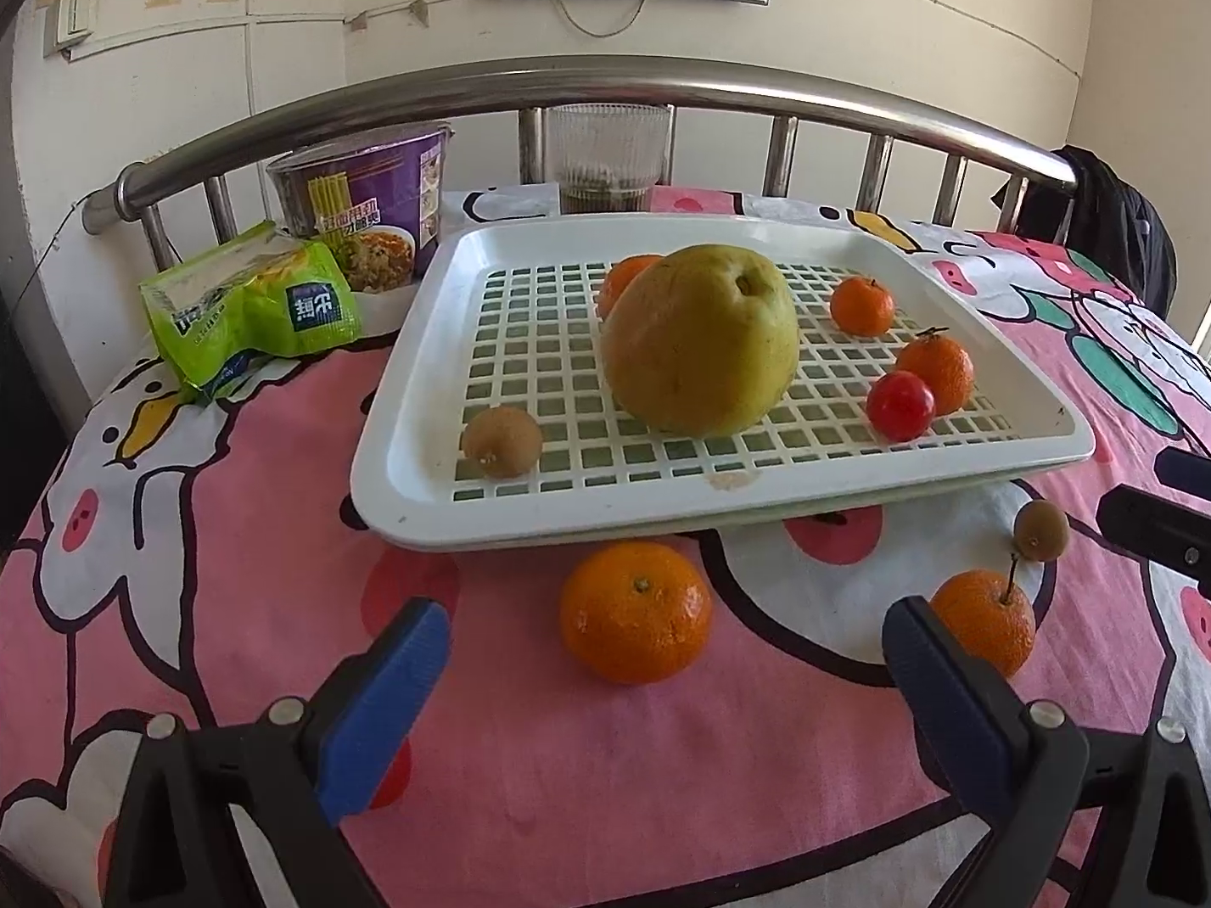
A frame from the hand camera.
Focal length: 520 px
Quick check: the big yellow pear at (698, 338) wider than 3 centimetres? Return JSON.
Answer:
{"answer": true}
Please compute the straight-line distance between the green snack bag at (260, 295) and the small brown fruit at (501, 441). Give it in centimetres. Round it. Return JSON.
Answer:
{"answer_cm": 18}
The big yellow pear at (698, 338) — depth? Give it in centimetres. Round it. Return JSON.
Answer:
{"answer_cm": 16}
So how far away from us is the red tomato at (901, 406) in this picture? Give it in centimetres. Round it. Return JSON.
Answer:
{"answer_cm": 20}
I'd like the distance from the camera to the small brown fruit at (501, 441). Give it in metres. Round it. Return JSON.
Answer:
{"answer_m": 0.17}
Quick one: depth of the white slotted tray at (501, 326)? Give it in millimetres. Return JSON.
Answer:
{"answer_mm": 255}
